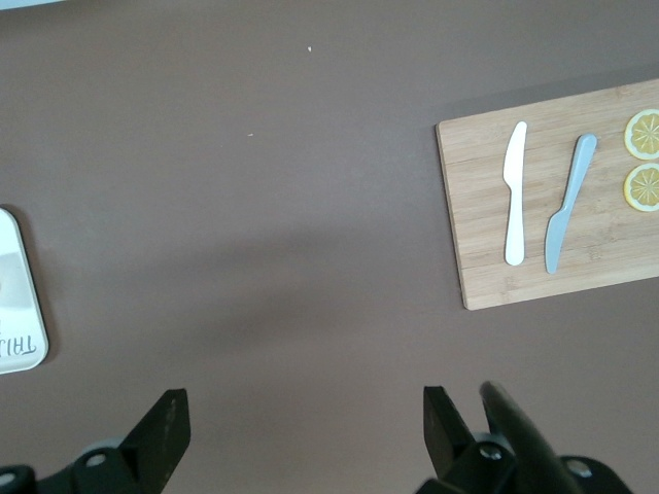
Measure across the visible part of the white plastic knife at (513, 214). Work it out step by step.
Physical size ≈ 16.8 cm
Opposite edges: (513, 265), (515, 127)
Apparent size = √((515 - 513)² + (265 - 127)²) = 138 px
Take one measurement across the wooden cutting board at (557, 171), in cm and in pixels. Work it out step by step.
Physical size ≈ 23.7 cm
Opposite edges: (545, 101), (579, 290)
Apparent size = √((579 - 545)² + (290 - 101)²) = 192 px
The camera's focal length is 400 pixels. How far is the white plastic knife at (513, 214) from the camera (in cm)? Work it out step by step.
Depth = focal length · physical size / apparent size = 400 · 16.8 / 138 = 48.7 cm
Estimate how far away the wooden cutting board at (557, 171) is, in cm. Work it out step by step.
Depth = focal length · physical size / apparent size = 400 · 23.7 / 192 = 49.4 cm
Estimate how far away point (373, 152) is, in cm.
49.5
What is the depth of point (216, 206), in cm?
50.7
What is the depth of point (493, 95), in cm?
48.5
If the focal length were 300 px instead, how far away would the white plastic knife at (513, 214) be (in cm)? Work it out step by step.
Depth = focal length · physical size / apparent size = 300 · 16.8 / 138 = 36.5 cm
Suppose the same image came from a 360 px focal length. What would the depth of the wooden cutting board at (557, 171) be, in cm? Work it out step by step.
Depth = focal length · physical size / apparent size = 360 · 23.7 / 192 = 44.4 cm
